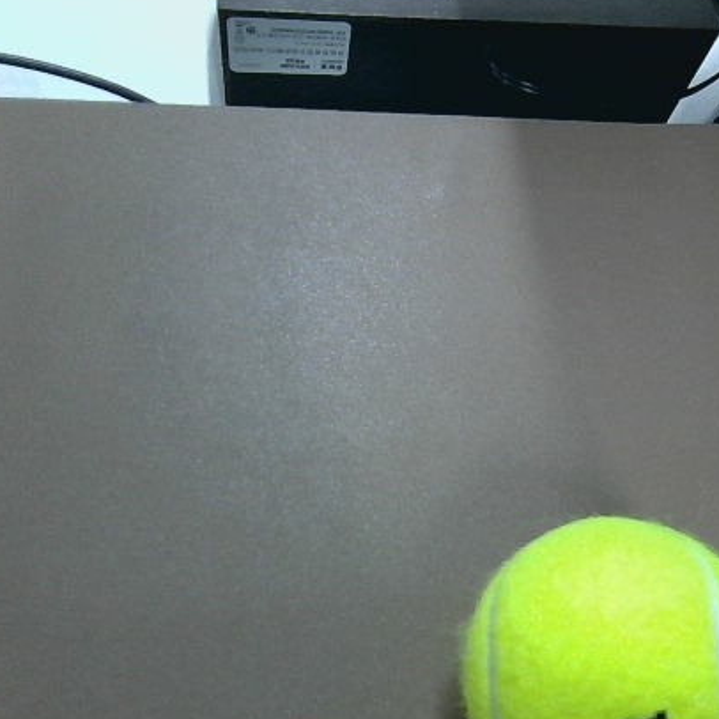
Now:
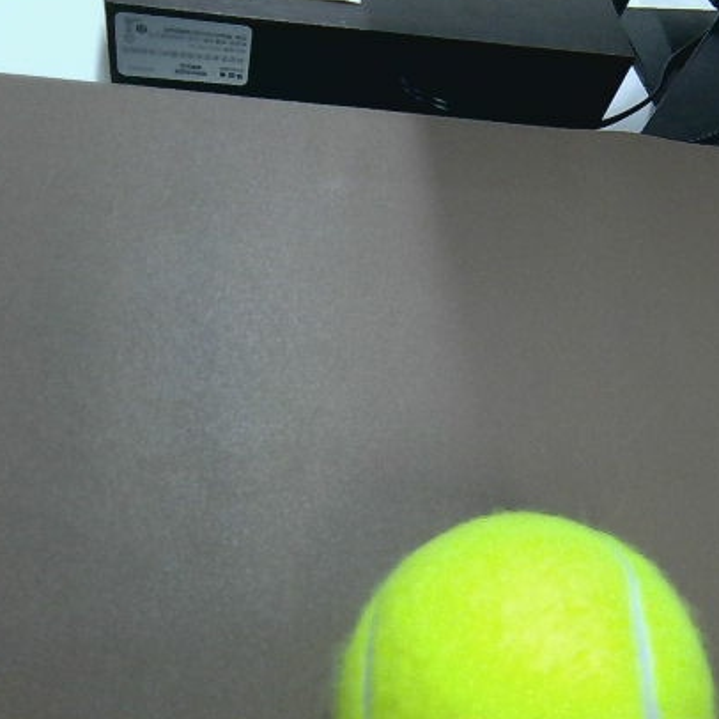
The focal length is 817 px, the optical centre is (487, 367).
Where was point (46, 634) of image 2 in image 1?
[220, 604]
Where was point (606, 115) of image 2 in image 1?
[690, 85]
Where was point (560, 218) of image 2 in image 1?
[646, 214]
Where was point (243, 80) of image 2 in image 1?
[343, 70]
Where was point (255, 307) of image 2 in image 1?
[373, 314]
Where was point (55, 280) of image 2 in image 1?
[204, 296]
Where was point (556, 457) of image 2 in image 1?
[641, 448]
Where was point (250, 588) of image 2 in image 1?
[380, 566]
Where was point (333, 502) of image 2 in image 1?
[446, 491]
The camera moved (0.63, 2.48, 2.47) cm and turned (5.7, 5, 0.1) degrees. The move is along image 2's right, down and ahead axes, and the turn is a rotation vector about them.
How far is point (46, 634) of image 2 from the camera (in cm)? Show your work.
Same point in image 1: (220, 604)
Lens distortion: small
Without the rotation = (220, 604) rotated by (-5.7, -5, -0.1) degrees = (128, 706)
Disparity in x = 128 - 46 = 82 px
Pixels from centre = 128 - 487 = -359 px
Depth = (focal length * move right - pixels from centre * move ahead) / disparity = (817 * 0.63 - (-359) * 2.47) / 82 = (514.71 - (-886.73)) / 82 = 1401.44 / 82 = 17.1 cm
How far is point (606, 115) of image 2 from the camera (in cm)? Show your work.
Same point in image 1: (690, 85)
Lens distortion: small
Without the rotation = (690, 85) rotated by (-5.7, -5, -0.1) degrees = (611, 177)
Disparity in y = 177 - 115 = 62 px
Pixels from centre = 177 - 367 = -190 px
Depth = (focal length * move down - pixels from centre * move ahead) / disparity = (817 * 2.48 - (-190) * 2.47) / 62 = (2026.16 - (-469.3)) / 62 = 2495.46 / 62 = 40.2 cm
